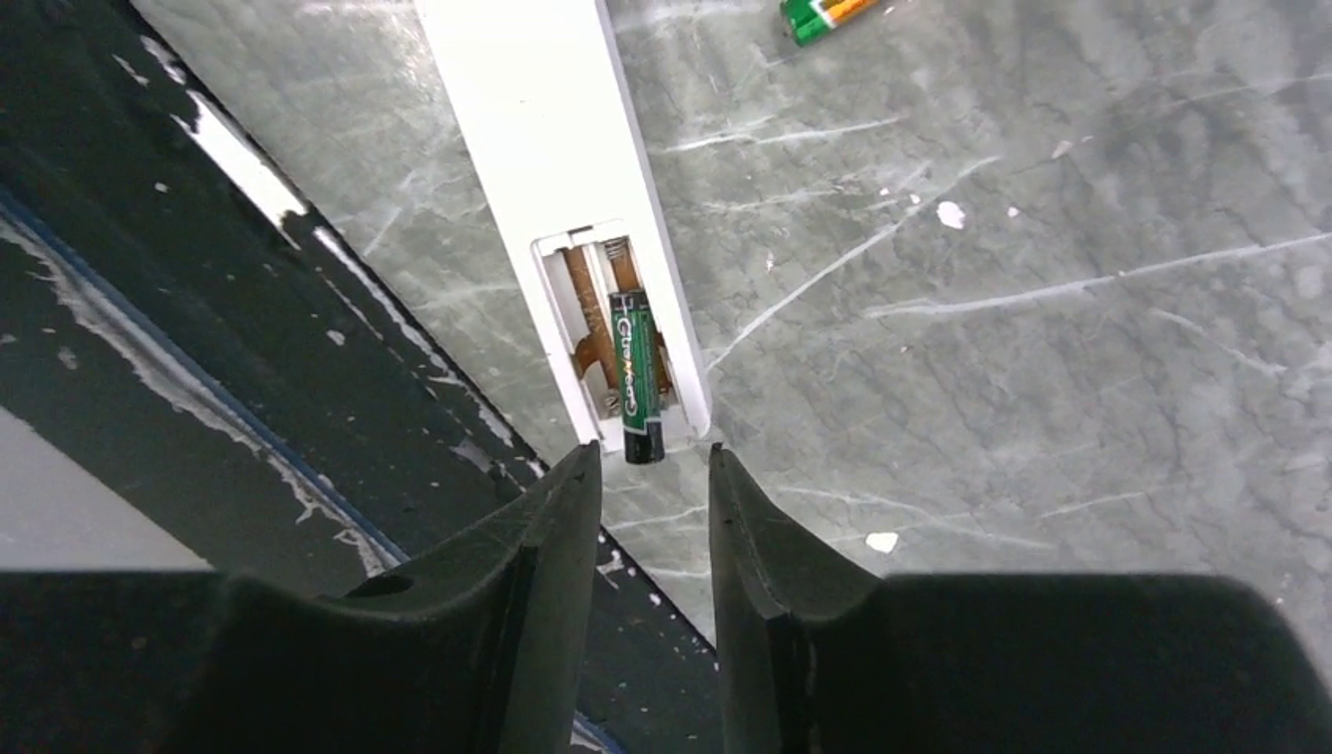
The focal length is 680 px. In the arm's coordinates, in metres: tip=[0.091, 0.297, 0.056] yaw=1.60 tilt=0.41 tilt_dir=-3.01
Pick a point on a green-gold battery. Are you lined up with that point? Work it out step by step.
Green-gold battery: pixel (630, 314)
Where the gripper would land: (659, 412)
Error right in the picture ≈ -0.006 m
Error up in the picture ≈ 0.023 m
Picture right, in the arm's axes = (cos(yaw), sin(yaw)) = (cos(1.60), sin(1.60)) = (-0.029, 1.000)
Picture up, in the arm's axes = (-sin(yaw), cos(yaw)) = (-1.000, -0.029)
Move = error right · picture right + error up · picture up = -0.006 · (-0.029, 1.000) + 0.023 · (-1.000, -0.029) = (-0.023, -0.007) m
Target = tip + move = (0.091, 0.297) + (-0.023, -0.007) = (0.068, 0.290) m
Length of the move = √((-0.023)² + (-0.007)²) = 0.024 m
Lined up (within 0.02 m)? 0.024 ≥ 0.02, so no
